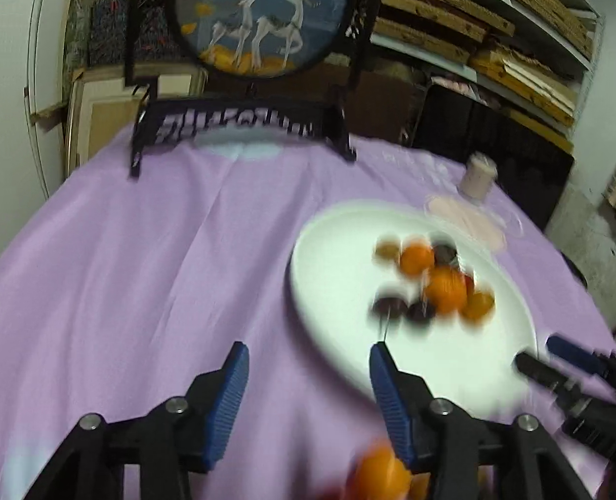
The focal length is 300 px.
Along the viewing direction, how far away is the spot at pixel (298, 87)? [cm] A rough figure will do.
107 centimetres.

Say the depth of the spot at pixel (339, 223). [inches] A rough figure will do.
12 inches.

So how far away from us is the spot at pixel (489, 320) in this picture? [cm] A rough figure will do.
28 centimetres.

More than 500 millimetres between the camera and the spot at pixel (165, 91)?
Yes.

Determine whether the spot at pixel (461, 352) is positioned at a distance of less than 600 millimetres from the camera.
Yes.

